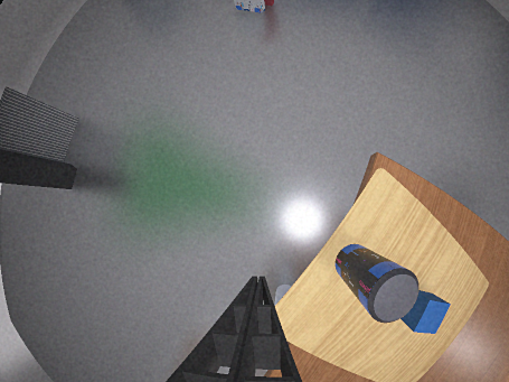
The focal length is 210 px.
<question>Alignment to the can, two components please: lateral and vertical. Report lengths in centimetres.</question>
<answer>Right: 9.1 cm, down: 2.8 cm.</answer>
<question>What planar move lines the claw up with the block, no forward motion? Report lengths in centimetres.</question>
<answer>Right: 22.5 cm, down: 12.9 cm.</answer>
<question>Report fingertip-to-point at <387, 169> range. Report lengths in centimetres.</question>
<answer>~26.7 cm.</answer>
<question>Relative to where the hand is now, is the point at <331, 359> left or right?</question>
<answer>Right.</answer>
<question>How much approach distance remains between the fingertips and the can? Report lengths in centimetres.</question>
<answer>~4.8 cm.</answer>
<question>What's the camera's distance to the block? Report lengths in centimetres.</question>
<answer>~21.9 cm.</answer>
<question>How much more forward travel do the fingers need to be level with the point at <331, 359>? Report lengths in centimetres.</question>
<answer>~15.5 cm.</answer>
